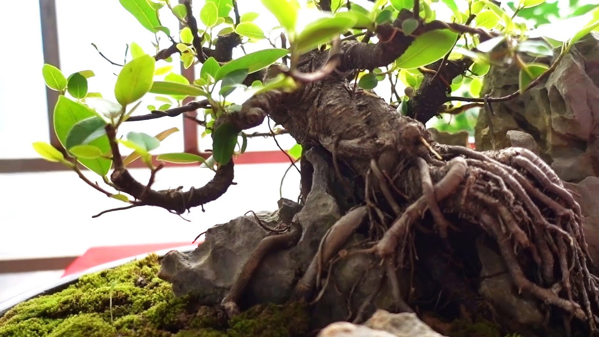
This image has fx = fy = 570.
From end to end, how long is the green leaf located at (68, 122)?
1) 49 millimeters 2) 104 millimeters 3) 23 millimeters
1

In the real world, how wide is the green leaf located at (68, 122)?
25 millimeters

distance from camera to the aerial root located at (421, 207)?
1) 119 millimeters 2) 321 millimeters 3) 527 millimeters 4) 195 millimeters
2

